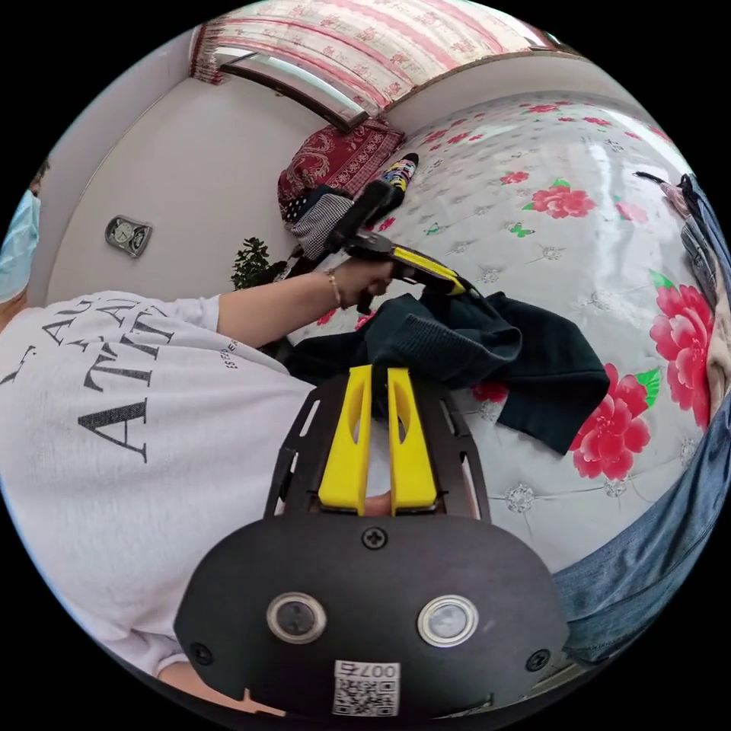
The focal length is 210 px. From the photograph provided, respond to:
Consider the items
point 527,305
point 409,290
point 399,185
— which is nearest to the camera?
point 527,305

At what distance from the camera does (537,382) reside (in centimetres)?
19.8

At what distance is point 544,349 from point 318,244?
1.02m

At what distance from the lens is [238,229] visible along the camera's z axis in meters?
1.33

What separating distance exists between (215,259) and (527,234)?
1961mm

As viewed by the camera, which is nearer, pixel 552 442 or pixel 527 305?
pixel 552 442

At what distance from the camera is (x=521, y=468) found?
0.18m

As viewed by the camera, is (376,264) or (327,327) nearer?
(376,264)

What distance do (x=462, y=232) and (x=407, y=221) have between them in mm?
252

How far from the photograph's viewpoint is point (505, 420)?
0.707 feet

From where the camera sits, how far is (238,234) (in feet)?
4.43

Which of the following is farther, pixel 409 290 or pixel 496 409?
pixel 409 290

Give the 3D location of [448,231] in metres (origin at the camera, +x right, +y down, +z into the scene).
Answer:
(0.188, -0.322, 0.402)

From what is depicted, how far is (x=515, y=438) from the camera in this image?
199 mm

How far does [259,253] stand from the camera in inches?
46.87

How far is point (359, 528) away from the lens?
0.05 metres

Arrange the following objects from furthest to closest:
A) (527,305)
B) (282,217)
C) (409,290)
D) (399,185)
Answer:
(282,217) > (399,185) > (409,290) > (527,305)

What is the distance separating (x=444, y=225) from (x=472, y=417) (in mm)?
452

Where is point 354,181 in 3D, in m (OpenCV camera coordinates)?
(-0.084, -1.395, 1.187)

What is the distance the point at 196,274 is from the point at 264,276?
88.2 cm

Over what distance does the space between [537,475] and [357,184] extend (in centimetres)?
182.8

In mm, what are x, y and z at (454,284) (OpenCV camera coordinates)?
(110, -110, 239)

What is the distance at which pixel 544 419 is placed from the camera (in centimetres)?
18.2
